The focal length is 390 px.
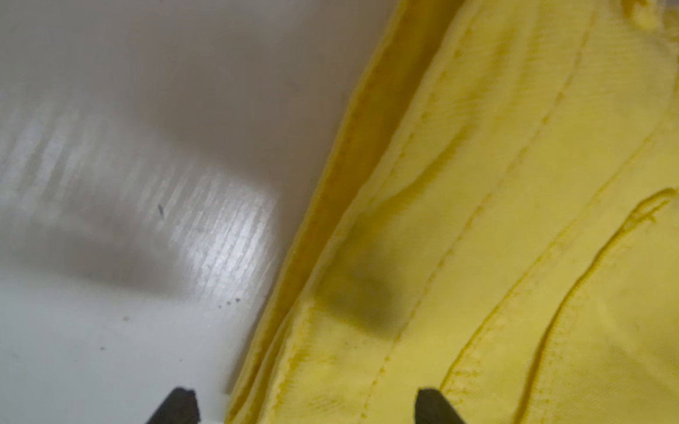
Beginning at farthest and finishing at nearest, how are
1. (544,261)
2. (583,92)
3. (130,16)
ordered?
1. (544,261)
2. (583,92)
3. (130,16)

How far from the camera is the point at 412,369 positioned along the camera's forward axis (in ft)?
0.45

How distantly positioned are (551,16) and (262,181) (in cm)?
7.8

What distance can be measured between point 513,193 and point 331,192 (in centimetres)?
4.9

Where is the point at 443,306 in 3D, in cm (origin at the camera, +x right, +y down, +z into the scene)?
(3.1, 2.7, 12.6)

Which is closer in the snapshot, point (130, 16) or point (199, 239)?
point (130, 16)

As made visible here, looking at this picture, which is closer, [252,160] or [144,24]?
[144,24]

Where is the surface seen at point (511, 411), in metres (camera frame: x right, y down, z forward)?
(0.066, 0.072, 0.164)

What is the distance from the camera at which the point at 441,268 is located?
11.8 centimetres

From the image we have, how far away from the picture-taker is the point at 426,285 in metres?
0.12

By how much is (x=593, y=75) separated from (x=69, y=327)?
14.9 cm

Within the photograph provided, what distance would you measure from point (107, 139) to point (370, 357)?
97mm

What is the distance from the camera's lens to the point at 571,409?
0.18 m

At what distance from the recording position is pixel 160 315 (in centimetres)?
11.2

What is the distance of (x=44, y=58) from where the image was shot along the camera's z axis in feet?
0.25

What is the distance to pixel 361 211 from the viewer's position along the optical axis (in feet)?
0.35

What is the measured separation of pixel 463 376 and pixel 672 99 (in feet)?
0.33

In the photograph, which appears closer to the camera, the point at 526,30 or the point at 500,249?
the point at 526,30

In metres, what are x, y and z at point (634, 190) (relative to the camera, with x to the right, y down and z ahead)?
(0.089, -0.007, 0.126)

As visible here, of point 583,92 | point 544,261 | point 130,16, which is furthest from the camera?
point 544,261

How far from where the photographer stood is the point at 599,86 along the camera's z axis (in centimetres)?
10.1

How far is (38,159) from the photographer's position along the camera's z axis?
0.271 ft

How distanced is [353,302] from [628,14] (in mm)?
99
